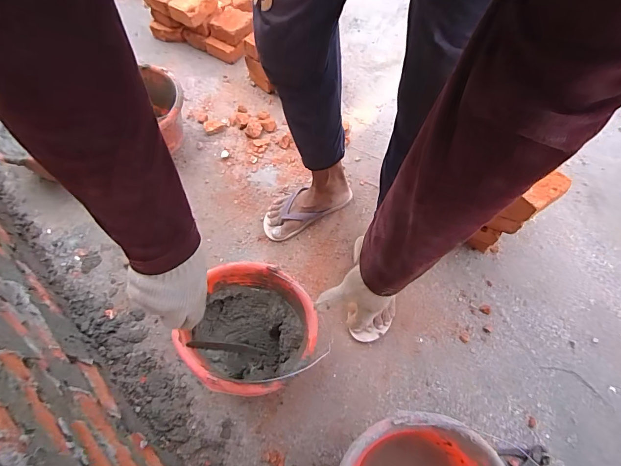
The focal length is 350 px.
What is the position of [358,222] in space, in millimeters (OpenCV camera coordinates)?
(124, -27, 910)

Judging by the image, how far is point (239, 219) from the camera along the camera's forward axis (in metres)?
0.92

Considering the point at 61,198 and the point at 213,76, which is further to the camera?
the point at 213,76

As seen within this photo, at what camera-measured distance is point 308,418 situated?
69.4 cm

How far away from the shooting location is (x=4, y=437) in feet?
1.10

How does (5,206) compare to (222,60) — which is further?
(222,60)

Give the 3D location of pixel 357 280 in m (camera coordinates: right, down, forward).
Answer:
(0.059, 0.060, 0.448)

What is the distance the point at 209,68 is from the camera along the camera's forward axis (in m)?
1.19

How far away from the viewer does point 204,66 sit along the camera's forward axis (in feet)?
3.90

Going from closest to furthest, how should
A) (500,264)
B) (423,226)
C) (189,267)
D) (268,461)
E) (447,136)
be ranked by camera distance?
(447,136) < (423,226) < (189,267) < (268,461) < (500,264)

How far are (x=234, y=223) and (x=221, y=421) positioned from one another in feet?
1.48

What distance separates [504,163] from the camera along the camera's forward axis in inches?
10.06

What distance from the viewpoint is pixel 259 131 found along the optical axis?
1.05 metres

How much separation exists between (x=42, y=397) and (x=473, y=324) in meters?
0.78

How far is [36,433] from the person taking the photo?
378 mm

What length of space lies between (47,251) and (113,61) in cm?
78.4

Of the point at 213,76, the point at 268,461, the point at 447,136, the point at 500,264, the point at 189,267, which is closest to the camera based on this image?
the point at 447,136

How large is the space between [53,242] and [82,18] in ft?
2.68

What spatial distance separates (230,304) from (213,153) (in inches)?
19.32

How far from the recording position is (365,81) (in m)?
1.19

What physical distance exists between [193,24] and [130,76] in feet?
3.35

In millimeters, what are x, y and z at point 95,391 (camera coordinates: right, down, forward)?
(-366, 271, 602)
